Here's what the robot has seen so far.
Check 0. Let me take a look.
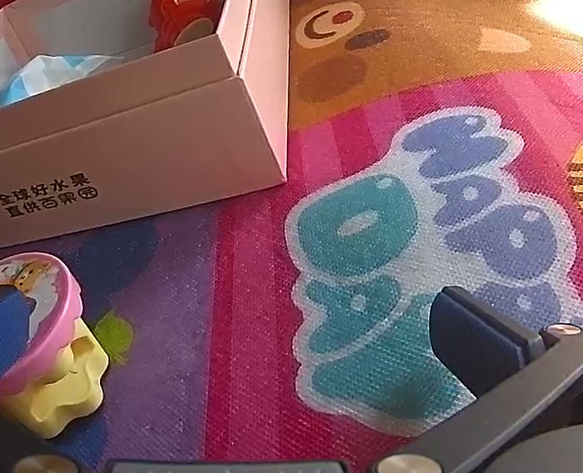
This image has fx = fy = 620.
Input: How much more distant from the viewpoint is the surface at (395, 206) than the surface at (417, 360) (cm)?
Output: 4.6 cm.
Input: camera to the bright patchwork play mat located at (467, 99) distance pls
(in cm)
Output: 24.4 cm.
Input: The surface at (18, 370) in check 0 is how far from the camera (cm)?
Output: 14.5 cm.
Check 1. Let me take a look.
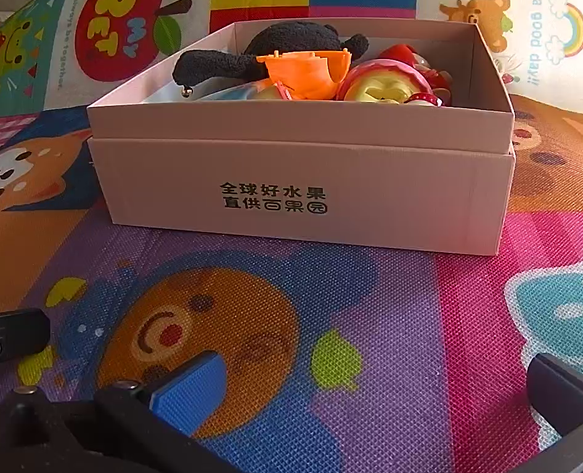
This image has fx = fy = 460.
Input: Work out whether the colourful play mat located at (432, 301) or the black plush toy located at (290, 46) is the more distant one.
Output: The black plush toy.
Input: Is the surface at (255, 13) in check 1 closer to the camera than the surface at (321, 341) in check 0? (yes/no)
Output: No.
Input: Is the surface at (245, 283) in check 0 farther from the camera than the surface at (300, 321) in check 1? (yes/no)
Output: Yes.
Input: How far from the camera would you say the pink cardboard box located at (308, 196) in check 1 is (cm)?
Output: 19.5 cm.
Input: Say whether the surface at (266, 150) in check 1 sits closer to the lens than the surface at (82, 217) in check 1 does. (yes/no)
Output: Yes.
